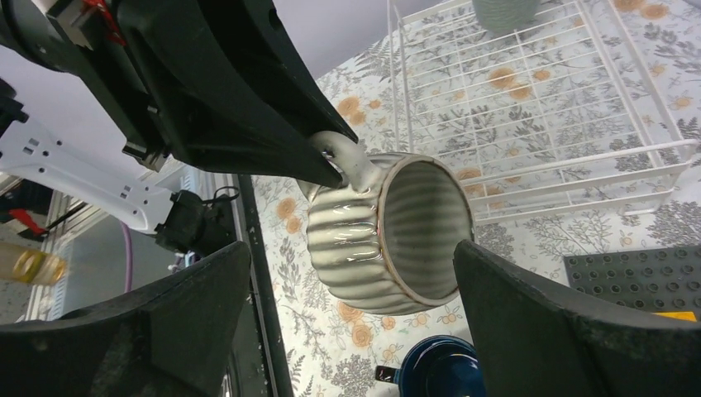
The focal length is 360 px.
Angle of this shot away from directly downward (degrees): 37
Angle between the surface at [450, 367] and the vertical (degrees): 87
